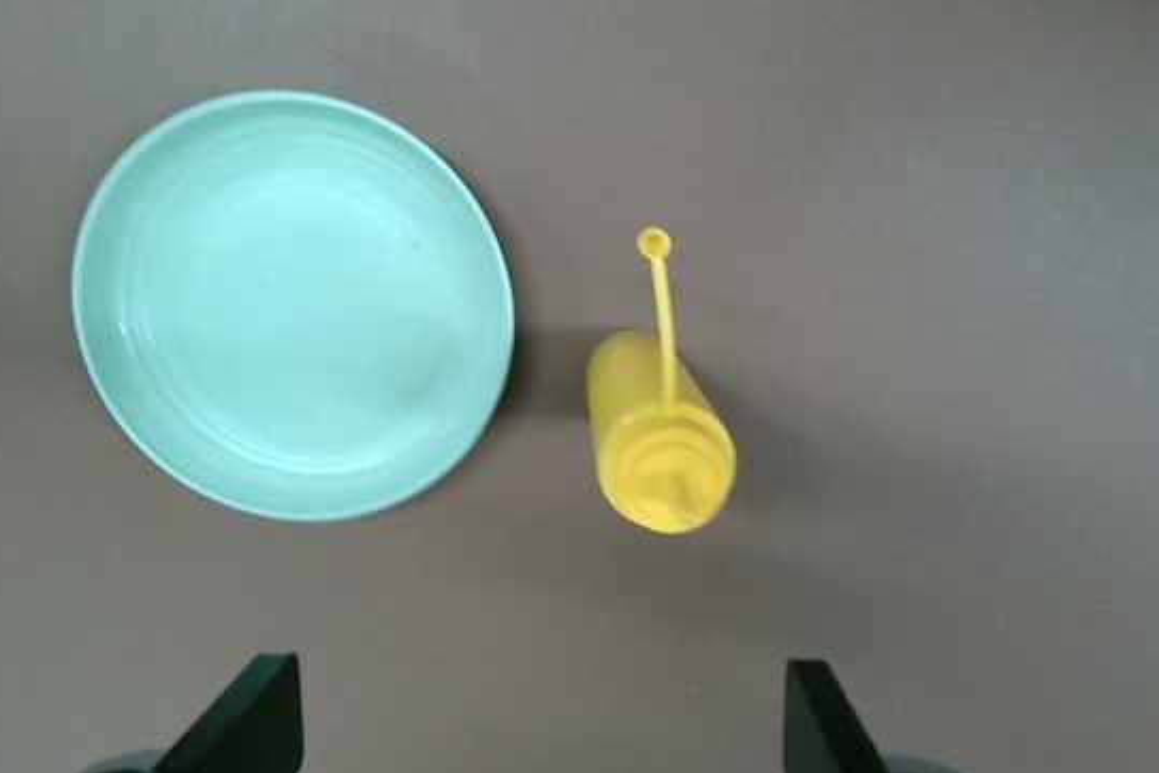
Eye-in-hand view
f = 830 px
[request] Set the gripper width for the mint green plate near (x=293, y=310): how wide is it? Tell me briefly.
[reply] 197 millimeters or so.
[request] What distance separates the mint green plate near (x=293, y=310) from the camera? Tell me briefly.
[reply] 399 millimeters, roughly.
